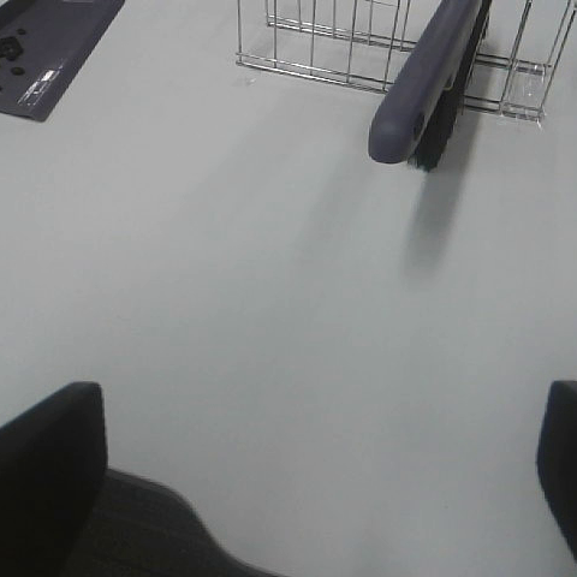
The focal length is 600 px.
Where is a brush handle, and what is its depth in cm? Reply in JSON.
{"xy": [399, 123], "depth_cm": 35.4}
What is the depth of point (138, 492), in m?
0.34
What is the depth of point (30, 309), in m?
0.41
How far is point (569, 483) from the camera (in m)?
0.11
